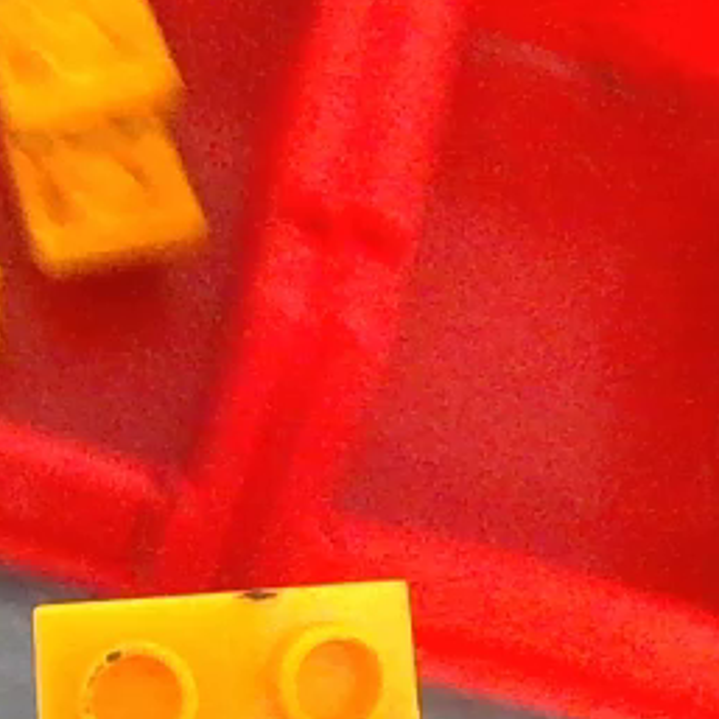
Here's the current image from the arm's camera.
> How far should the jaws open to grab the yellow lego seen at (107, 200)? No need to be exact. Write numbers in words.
Three centimetres
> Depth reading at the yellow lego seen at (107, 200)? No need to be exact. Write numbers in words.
Twenty-two centimetres
